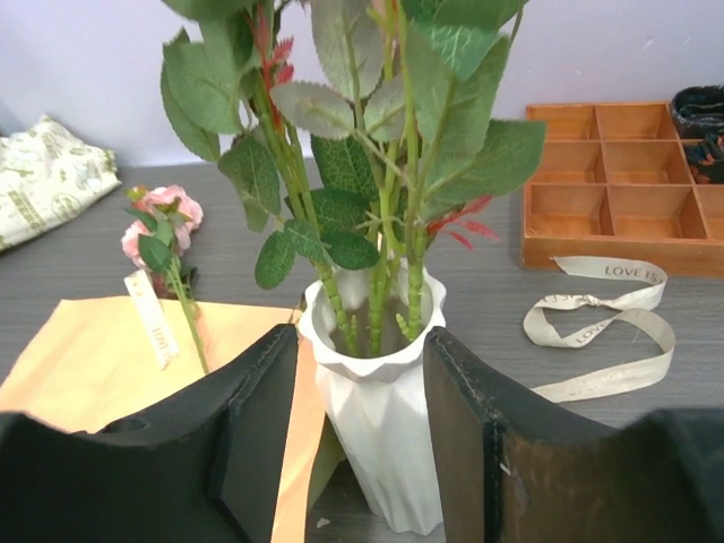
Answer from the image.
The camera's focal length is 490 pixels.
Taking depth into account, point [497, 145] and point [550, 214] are 471 mm apart.
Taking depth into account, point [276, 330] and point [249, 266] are 487 mm apart.
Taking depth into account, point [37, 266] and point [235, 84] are 649 mm apart.
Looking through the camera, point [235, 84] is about 173 mm away.
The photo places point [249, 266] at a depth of 609 mm.
